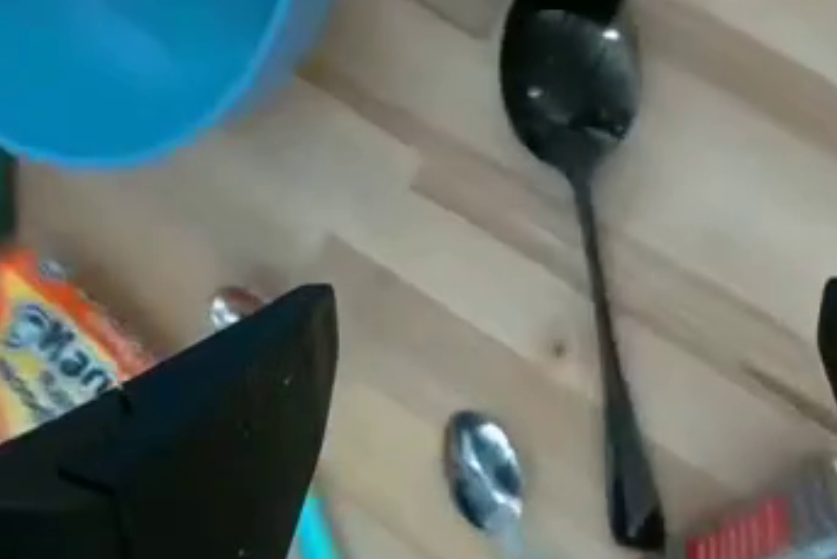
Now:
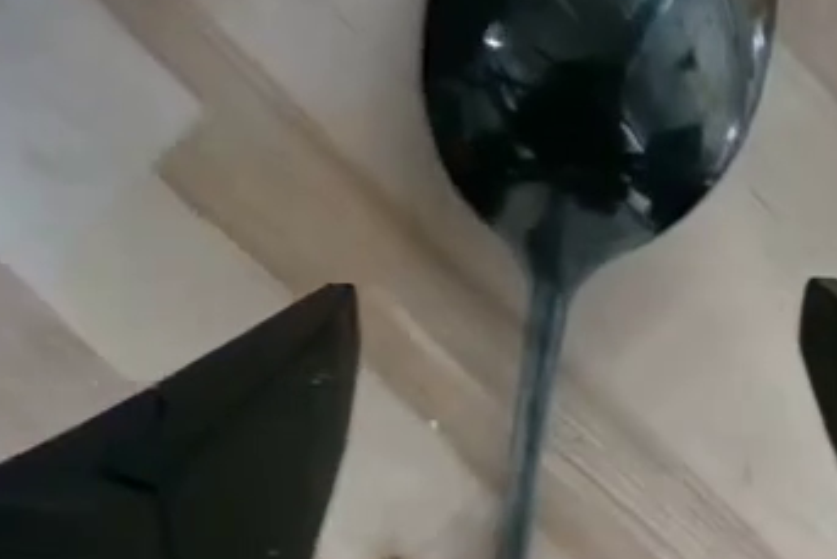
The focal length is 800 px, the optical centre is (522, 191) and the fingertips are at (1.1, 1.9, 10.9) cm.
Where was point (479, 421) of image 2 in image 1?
[571, 262]
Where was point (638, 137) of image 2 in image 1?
[605, 113]
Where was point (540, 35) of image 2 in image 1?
[555, 84]
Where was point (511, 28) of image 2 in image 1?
[540, 85]
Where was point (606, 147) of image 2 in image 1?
[591, 119]
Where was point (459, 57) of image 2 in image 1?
[520, 103]
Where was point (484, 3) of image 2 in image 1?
[523, 78]
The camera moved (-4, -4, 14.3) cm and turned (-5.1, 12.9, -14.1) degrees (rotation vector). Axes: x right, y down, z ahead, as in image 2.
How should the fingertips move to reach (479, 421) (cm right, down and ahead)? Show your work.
Same point in image 1: (571, 262)
Lens distortion: small
Without the rotation = (571, 262) rotated by (5.1, -12.9, 14.1) degrees = (381, 179)
Disparity in y = 179 − 421 = -242 px
Pixels from centre = 179 − 191 = -12 px
Depth = (focal length × move down − pixels from centre × move ahead) / disparity = (800 × (-4) − (-12) × 14.3) / (-242) = (-3200 − (-171.6)) / (-242) = -3028.4 / (-242) = 12.5 cm
Right of the camera = (x − centre x) × depth / focal length = (479 − 522) × 12.5 / 800 = -0.7 cm
Down from the camera = (y − centre y) × depth / focal length = (421 − 191) × 12.5 / 800 = 3.6 cm
From the fingertips = (right, down, depth) − fingertips = (-0.7, 3.6, 12.5) − (1.1, 1.9, 10.9) = (-1.8, 1.7, 1.6) cm
If I closed now, would that point be between the fingertips? no
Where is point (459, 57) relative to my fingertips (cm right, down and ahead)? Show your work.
Same point in image 1: (520, 103)
Lens distortion: small
Without the rotation = (520, 103) rotated by (5.1, -12.9, 14.1) degrees = (369, 7)
Disparity in x = 369 − 459 = -90 px
Pixels from centre = 369 − 522 = -153 px
Depth = (focal length × move right − pixels from centre × move ahead) / disparity = (800 × (-4) − (-153) × 14.3) / (-90) = (-3200 − (-2187.9)) / (-90) = -1012.1 / (-90) = 11.2 cm
Right of the camera = (x − centre x) × depth / focal length = (459 − 522) × 11.2 / 800 = -0.9 cm
Down from the camera = (y − centre y) × depth / focal length = (57 − 191) × 11.2 / 800 = -1.9 cm
From the fingertips = (right, down, depth) − fingertips = (-0.9, -1.9, 11.2) − (1.1, 1.9, 10.9) = (-2.0, -3.8, 0.3) cm
If I closed now, would that point be between the fingertips? no
